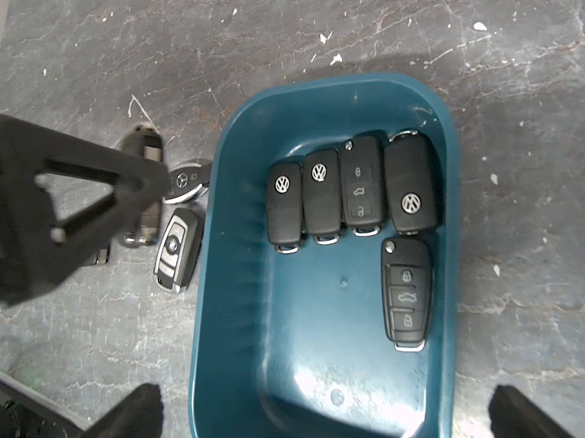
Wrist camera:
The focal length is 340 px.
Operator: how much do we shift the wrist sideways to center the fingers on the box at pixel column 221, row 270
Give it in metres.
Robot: left 0.081 m
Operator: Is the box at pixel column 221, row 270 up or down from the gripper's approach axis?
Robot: down
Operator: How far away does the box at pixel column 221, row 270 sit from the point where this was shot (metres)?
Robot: 0.247 m
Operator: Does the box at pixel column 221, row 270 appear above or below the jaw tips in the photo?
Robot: above
